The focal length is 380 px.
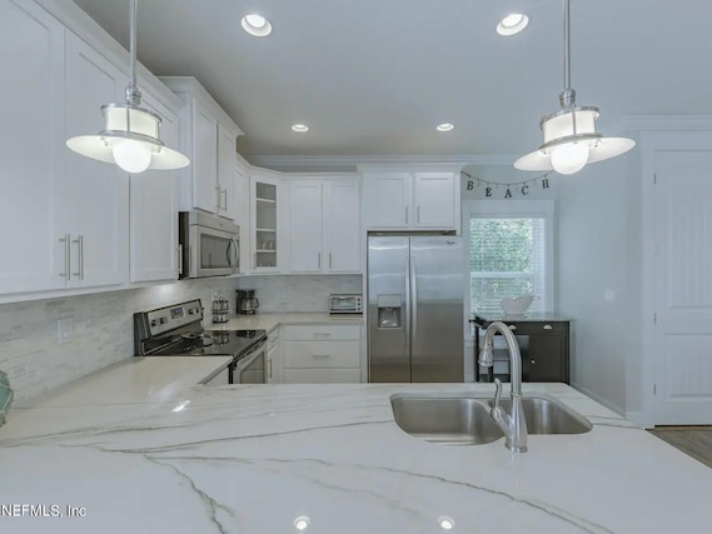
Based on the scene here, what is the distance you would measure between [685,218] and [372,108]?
2.73 metres

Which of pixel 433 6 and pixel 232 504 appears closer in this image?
pixel 232 504

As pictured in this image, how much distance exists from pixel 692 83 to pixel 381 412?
3000 millimetres

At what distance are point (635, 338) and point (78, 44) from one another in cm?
403

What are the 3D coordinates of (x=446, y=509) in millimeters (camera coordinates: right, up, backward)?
(186, -501, -783)

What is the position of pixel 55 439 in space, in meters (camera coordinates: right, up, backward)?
(-0.88, -0.51, -1.11)

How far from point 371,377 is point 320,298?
1.08 m

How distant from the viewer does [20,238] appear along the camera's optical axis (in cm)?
114

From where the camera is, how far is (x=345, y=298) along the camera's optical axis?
13.4ft

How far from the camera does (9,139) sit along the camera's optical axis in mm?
1091

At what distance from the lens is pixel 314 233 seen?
3.90 m

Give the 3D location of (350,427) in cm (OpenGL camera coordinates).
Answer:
(-2, -50, -119)

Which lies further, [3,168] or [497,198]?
[497,198]

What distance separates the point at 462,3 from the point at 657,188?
2.51 metres

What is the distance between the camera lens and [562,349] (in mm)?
3691

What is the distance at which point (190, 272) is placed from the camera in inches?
88.6

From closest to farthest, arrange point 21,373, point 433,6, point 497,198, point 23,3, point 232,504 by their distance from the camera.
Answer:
point 232,504 < point 23,3 < point 21,373 < point 433,6 < point 497,198

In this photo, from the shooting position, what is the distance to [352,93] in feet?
8.47

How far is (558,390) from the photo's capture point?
1.57m

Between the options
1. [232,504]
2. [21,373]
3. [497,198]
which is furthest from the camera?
[497,198]

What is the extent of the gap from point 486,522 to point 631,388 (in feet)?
10.6

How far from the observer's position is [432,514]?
768mm

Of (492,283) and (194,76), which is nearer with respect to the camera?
(194,76)
